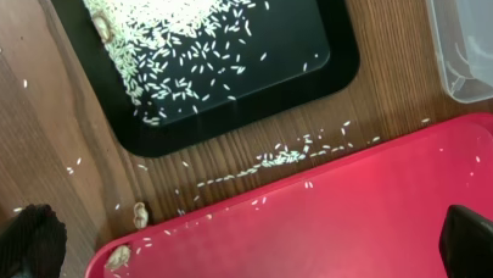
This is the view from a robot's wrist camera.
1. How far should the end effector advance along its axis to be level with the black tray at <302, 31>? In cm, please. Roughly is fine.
24
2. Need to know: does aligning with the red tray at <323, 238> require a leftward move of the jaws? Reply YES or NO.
NO
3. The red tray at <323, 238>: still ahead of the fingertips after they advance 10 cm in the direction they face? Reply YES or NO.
YES
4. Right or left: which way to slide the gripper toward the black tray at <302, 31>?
right
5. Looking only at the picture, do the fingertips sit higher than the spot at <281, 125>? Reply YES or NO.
NO
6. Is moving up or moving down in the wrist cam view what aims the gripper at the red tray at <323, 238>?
down
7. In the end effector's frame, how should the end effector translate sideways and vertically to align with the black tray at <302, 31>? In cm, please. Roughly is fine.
4 right, 3 down
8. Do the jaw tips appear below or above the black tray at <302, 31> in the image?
below
